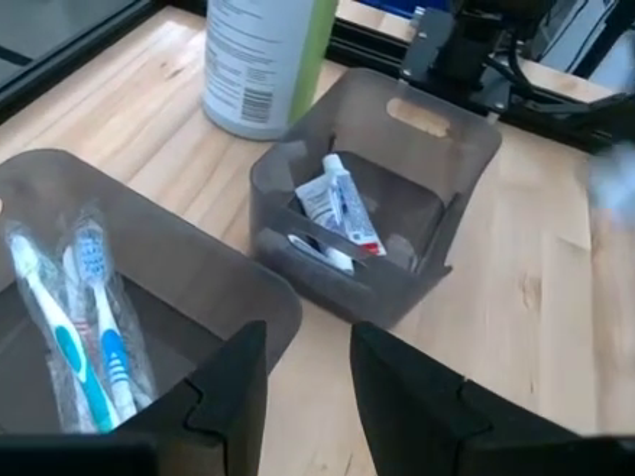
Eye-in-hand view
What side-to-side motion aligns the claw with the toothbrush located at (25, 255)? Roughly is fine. left: 15 cm
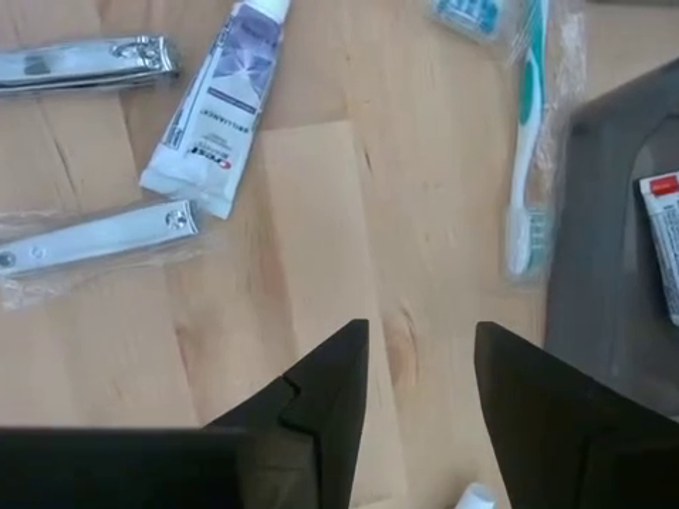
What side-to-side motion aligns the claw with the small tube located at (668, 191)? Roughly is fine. right: 14 cm
